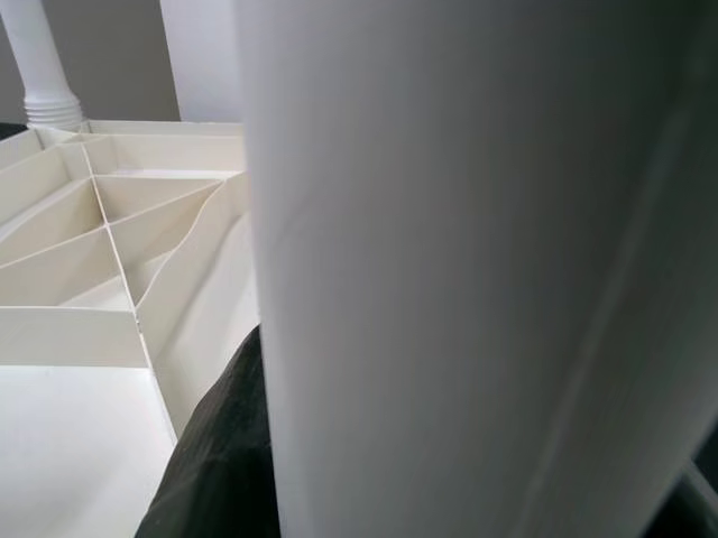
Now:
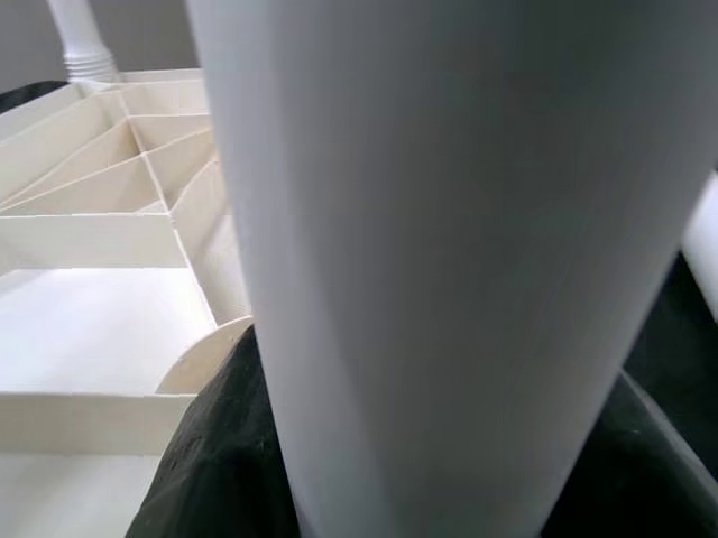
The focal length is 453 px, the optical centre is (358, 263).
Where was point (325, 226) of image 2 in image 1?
out of view
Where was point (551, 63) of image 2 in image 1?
out of view
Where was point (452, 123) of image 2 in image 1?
out of view
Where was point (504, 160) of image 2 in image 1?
out of view
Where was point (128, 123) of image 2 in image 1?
[91, 184]
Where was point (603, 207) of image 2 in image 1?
out of view
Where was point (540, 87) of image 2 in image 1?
out of view
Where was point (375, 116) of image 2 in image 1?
out of view
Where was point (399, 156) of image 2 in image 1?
out of view
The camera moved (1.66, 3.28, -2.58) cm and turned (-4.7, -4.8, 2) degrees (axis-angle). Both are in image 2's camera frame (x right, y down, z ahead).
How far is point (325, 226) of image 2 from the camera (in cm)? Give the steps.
Match in image 1: out of view, so can't triangulate
Depth by eye ~ 4.5 cm
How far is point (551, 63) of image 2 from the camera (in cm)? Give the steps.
Match in image 1: out of view, so can't triangulate
Depth by eye ~ 3.7 cm
